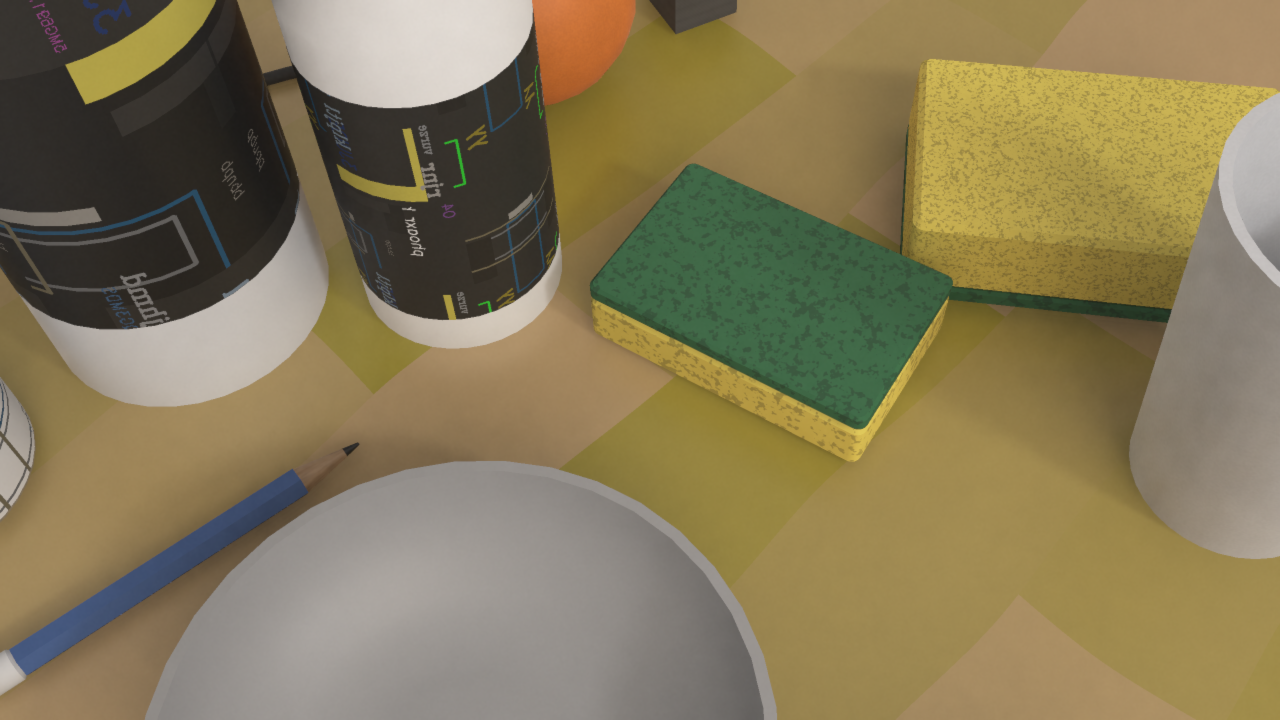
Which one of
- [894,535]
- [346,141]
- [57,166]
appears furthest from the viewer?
[894,535]

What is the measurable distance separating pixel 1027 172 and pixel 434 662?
226 mm

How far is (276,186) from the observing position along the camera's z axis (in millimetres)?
367

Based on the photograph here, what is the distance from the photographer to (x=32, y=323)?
41.4cm

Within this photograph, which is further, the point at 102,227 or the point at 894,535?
the point at 894,535

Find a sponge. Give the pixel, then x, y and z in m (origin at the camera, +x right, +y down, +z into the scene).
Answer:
(1062, 183), at (0.128, -0.053, 0.391)

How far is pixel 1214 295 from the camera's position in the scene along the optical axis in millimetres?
293

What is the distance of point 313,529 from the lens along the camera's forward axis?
0.33 metres

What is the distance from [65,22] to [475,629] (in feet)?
0.58

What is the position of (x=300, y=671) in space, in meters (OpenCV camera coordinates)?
(-0.087, 0.080, 0.332)

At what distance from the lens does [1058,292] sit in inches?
15.65

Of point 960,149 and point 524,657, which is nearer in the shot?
point 524,657

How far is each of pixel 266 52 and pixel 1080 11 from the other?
1.002 ft

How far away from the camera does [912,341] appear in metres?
0.37

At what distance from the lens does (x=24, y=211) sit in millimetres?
321

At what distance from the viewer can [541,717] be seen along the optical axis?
1.088ft

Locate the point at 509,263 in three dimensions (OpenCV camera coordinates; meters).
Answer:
(-0.038, -0.028, 0.380)

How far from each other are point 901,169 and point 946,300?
0.235 feet
